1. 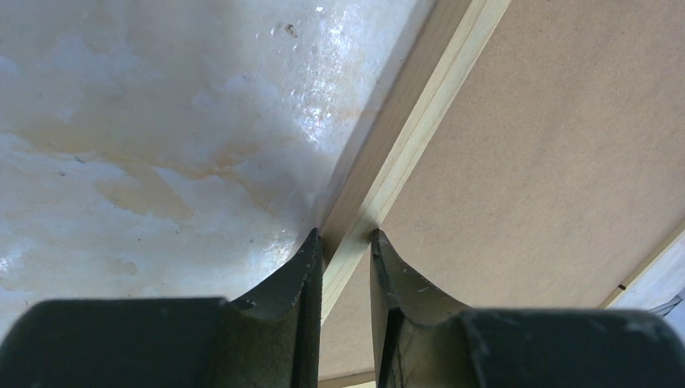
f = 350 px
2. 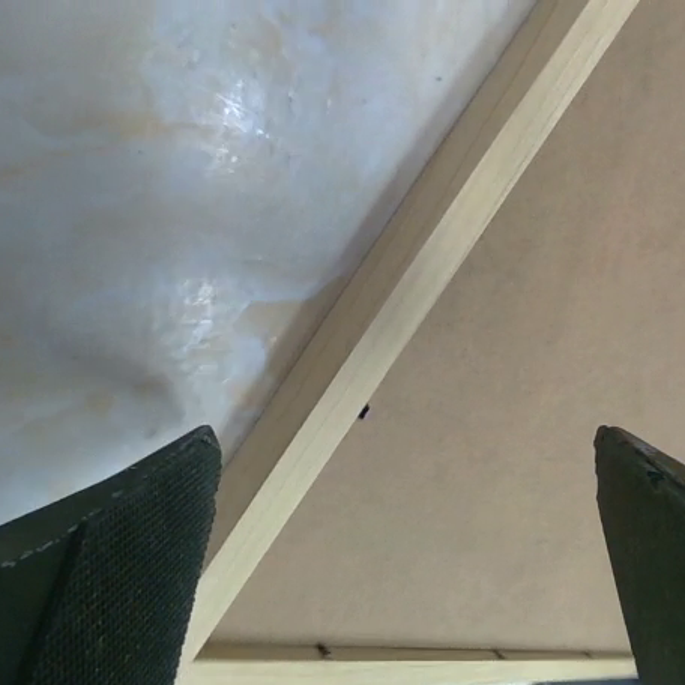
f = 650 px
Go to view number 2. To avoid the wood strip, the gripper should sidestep left.
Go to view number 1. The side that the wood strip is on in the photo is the right.
